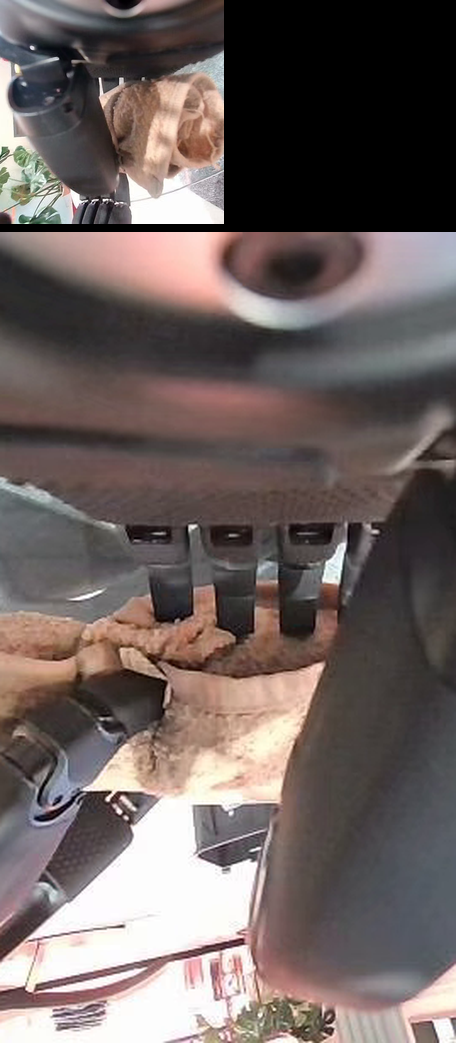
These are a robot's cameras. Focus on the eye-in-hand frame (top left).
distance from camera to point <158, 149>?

7.0cm

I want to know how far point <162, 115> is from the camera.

6.6cm

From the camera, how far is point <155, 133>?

6.8cm

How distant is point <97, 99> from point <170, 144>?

4.1cm

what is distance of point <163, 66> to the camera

6.1cm

